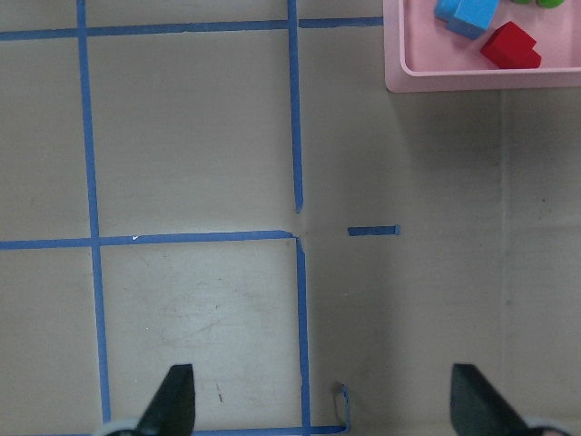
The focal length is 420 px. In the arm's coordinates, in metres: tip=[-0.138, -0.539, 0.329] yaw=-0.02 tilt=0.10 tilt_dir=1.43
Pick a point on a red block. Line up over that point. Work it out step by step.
Red block: at (509, 45)
Spot straight below the gripper: (302, 264)
Gap right in the image ≈ 0.224 m
Gap up in the image ≈ 0.236 m
Image right, in the arm's axes = (cos(yaw), sin(yaw)) = (cos(-0.02), sin(-0.02)) = (1.000, -0.020)
Image up, in the arm's axes = (-sin(yaw), cos(yaw)) = (0.020, 1.000)
Move = gap right × image right + gap up × image up = 0.224 × (1.000, -0.020) + 0.236 × (0.020, 1.000) = (0.229, 0.232) m
Goal = tip + move = (-0.138, -0.539) + (0.229, 0.232) = (0.091, -0.307) m
Distance to move = √(0.229² + 0.232²) = 0.326 m
Already lined up (within 0.02 m)? 0.326 ≥ 0.02, so no
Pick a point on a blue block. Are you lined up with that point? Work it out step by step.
Blue block: at (470, 20)
Spot straight below the gripper: (302, 264)
Gap right in the image ≈ 0.181 m
Gap up in the image ≈ 0.262 m
Image right, in the arm's axes = (cos(yaw), sin(yaw)) = (cos(-0.02), sin(-0.02)) = (1.000, -0.020)
Image up, in the arm's axes = (-sin(yaw), cos(yaw)) = (0.020, 1.000)
Move = gap right × image right + gap up × image up = 0.181 × (1.000, -0.020) + 0.262 × (0.020, 1.000) = (0.186, 0.258) m
Goal = tip + move = (-0.138, -0.539) + (0.186, 0.258) = (0.048, -0.281) m
Distance to move = √(0.186² + 0.258²) = 0.318 m
Lined up (within 0.02 m)? 0.318 ≥ 0.02, so no
